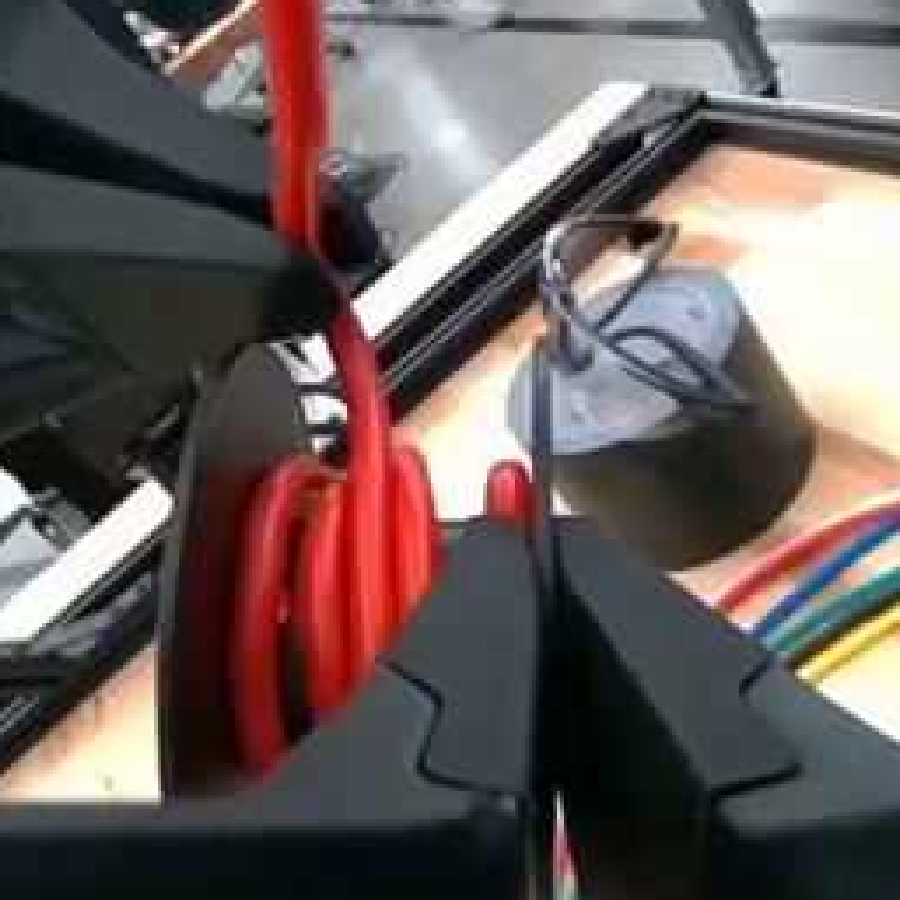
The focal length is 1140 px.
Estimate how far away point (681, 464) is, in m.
0.416
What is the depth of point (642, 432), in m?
0.412
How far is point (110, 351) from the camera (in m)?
0.143
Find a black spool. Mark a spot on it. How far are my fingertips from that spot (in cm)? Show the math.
Where the fingertips would meet: pixel (536, 570), depth ≈ 10.9 cm
Black spool: pixel (684, 425), depth ≈ 40.6 cm
Forward = object depth - fingertip depth = 40.6 - 10.9 = 29.7 cm
Right of the fingertips ≈ 8.2 cm
Down from the fingertips ≈ -0.1 cm
Distance = √(forward² + right² + down²) = √(29.7² + 8.2² + (-0.1)²) = 30.8 cm
